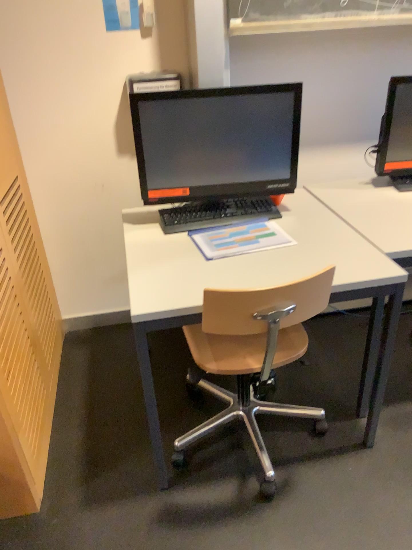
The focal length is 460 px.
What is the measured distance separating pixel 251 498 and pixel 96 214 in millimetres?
1376

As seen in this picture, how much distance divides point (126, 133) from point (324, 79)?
92cm

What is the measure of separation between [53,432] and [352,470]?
3.70ft

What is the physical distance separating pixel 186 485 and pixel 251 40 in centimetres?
176

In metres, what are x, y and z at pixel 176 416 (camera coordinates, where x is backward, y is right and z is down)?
(-1.84, -0.12, 0.59)

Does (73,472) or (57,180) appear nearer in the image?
(73,472)

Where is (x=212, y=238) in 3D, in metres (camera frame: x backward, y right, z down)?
(-1.57, 0.03, -0.10)

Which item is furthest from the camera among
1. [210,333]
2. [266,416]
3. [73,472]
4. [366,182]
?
[366,182]

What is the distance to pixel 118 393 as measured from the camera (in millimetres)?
1972

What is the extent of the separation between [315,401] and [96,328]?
119 centimetres

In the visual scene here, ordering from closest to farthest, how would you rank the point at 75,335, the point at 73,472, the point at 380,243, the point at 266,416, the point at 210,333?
the point at 210,333 → the point at 380,243 → the point at 73,472 → the point at 266,416 → the point at 75,335

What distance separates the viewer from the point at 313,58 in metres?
1.99

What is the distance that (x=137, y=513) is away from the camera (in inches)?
58.2

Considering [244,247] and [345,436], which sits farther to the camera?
[345,436]

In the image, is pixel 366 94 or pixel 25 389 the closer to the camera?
pixel 25 389

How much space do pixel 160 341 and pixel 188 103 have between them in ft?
3.91

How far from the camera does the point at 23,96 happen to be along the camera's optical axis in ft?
6.09

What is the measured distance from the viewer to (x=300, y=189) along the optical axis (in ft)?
6.79

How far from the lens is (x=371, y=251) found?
4.75 feet

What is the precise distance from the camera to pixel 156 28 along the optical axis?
6.04 feet

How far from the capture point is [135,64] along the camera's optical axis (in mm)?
1879

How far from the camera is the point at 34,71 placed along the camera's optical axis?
1824 millimetres

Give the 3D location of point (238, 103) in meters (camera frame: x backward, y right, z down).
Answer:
(-1.56, 0.11, -0.57)
